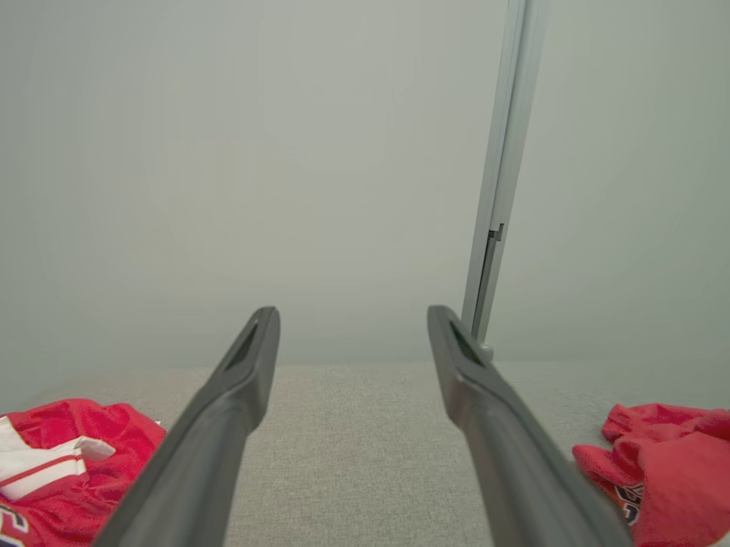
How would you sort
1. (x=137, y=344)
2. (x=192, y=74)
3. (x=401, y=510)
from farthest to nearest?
(x=137, y=344) > (x=192, y=74) > (x=401, y=510)

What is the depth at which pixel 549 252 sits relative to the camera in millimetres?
746

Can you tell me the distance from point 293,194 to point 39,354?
0.550 m

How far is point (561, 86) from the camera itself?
64.5cm

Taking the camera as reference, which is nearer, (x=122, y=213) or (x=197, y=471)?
(x=197, y=471)

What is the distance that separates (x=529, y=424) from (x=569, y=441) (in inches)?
13.31

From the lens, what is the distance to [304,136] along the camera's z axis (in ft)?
1.991

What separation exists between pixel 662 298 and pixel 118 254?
1081 millimetres

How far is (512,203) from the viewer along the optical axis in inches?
27.78

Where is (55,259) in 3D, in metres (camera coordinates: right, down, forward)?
(-0.518, -0.023, 0.608)

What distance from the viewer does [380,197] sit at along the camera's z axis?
66.0 centimetres

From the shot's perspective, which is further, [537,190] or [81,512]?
[537,190]

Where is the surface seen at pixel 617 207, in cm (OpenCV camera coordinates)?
(49.4, -12.8, 72.8)

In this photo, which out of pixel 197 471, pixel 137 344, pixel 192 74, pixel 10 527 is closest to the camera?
pixel 197 471

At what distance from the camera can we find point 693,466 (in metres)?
0.228

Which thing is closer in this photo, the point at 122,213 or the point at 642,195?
the point at 122,213

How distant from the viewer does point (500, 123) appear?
0.651 metres

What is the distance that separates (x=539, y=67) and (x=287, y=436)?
0.687 m

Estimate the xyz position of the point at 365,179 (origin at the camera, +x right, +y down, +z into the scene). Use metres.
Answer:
(0.000, -0.160, 0.646)

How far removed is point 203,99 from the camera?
56.5 centimetres

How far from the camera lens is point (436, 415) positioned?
374 millimetres

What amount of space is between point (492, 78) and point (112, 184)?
0.647m

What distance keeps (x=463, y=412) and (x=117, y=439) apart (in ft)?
1.086
